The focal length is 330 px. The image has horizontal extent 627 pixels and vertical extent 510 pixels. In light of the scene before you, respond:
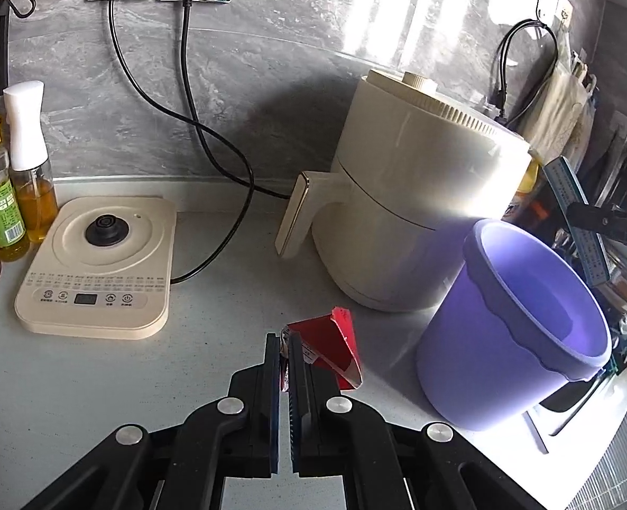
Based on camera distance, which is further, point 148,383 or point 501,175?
point 501,175

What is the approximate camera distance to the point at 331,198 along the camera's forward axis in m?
0.358

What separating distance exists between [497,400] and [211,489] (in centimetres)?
28.5

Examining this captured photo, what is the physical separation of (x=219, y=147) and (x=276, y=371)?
393mm

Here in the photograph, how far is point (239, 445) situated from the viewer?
6.7 centimetres

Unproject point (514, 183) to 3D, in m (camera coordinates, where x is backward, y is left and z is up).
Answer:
(-0.320, -0.235, 0.082)

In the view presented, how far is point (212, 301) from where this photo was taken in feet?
1.124

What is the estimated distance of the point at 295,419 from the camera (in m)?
0.079

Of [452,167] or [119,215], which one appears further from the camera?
[119,215]

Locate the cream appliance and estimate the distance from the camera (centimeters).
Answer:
(412,187), 29.8 centimeters

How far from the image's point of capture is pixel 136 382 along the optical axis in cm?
24.3

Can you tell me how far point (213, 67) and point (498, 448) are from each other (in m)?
0.570

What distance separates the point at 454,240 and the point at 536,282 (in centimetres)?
13.5

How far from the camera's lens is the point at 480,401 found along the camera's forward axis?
25.4 cm

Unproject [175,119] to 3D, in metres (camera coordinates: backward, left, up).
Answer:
(-0.374, 0.177, 0.180)

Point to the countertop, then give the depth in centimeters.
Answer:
[68,398], 20.4 centimeters

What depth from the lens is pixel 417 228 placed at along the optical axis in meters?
0.317

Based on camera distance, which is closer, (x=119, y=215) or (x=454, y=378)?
(x=454, y=378)

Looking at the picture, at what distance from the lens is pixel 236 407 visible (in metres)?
0.075
